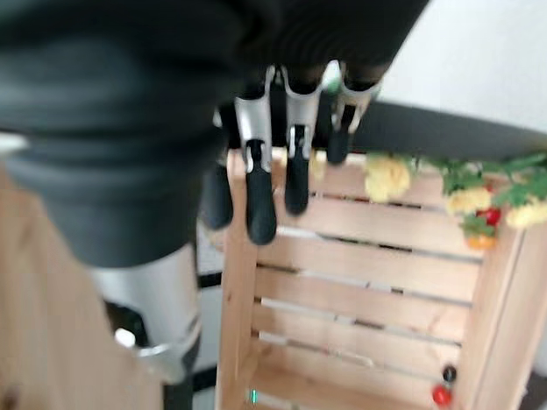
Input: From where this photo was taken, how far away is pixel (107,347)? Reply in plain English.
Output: 13.7 centimetres or so.
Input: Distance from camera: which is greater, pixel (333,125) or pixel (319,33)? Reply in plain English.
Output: The more distant is pixel (333,125).
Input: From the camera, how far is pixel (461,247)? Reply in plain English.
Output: About 43.3 centimetres from the camera.
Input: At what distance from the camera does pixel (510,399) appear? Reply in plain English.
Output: Pixel (510,399) sits about 32.5 centimetres away.
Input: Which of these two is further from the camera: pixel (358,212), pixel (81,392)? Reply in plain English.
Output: I'd go with pixel (358,212).
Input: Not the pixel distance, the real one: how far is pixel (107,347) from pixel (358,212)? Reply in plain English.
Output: They're about 38.6 centimetres apart.
